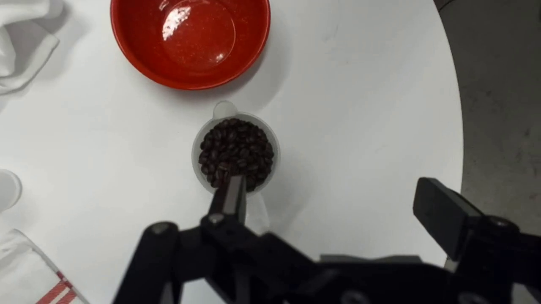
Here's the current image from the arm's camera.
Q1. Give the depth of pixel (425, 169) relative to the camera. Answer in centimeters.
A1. ~39.6 centimeters

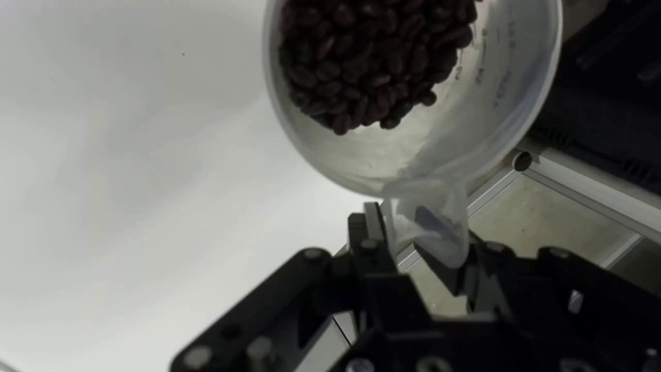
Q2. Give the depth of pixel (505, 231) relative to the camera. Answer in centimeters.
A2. ~227.9 centimeters

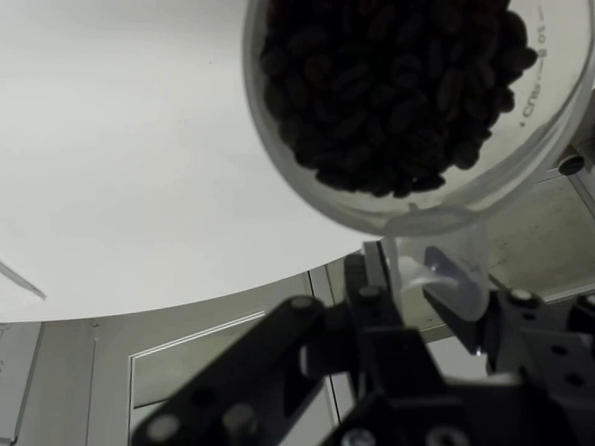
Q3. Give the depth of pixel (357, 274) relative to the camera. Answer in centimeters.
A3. ~14.6 centimeters

